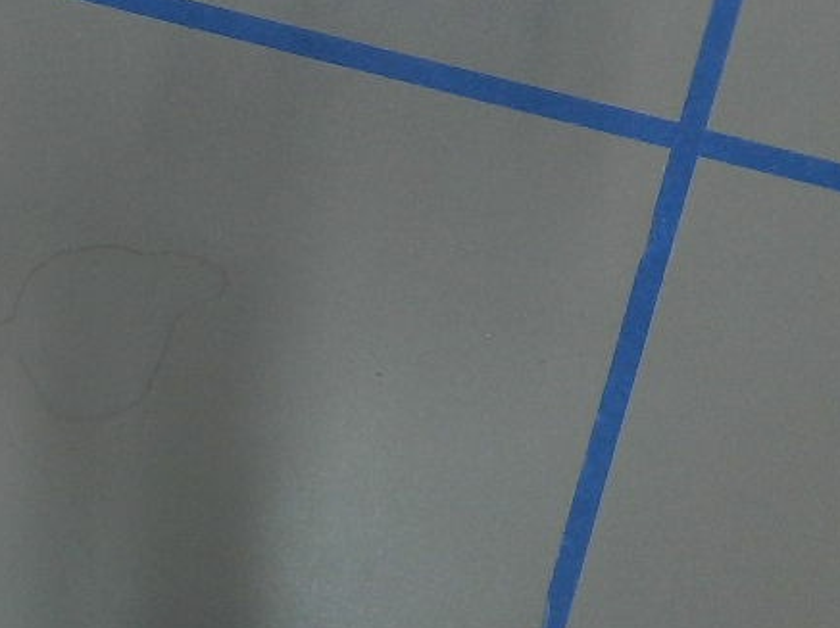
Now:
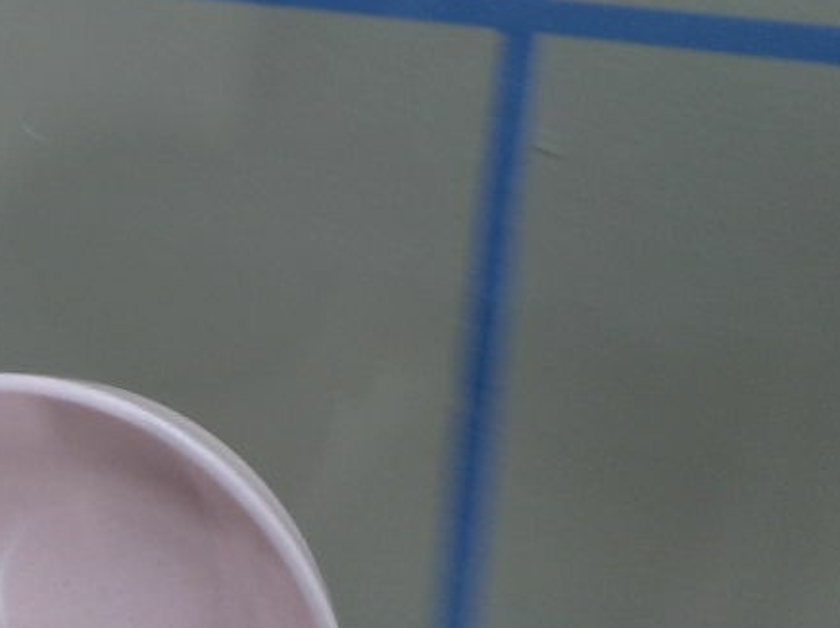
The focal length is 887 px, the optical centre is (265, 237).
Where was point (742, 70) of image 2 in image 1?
out of view
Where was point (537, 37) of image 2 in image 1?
out of view
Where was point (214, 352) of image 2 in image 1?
out of view
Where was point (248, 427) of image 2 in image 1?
out of view
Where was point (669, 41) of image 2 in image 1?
out of view
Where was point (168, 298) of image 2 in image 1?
out of view
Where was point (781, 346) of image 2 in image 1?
out of view
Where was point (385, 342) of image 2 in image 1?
out of view
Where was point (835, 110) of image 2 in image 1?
out of view
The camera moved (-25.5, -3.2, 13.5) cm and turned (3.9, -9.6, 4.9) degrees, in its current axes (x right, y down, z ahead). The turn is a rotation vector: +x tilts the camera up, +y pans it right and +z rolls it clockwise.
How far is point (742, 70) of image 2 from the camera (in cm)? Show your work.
Same point in image 1: out of view, so can't triangulate
Depth ~ 24.0 cm
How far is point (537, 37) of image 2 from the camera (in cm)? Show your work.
Same point in image 1: out of view, so can't triangulate
Depth ~ 25.2 cm
